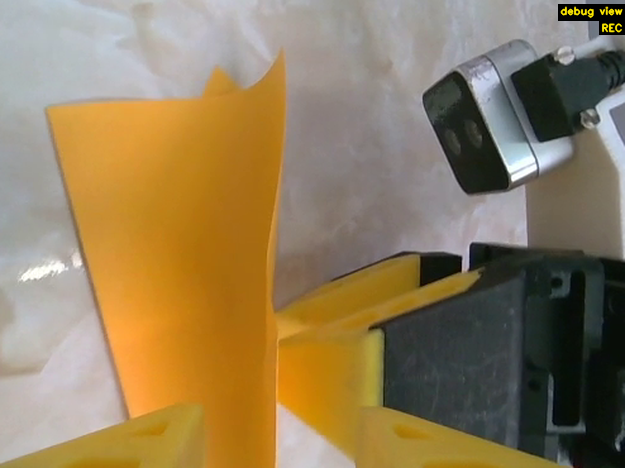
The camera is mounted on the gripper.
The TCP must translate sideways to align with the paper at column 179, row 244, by 1.3 inches to the left.
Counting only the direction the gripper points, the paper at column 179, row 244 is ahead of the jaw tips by 2.9 inches.
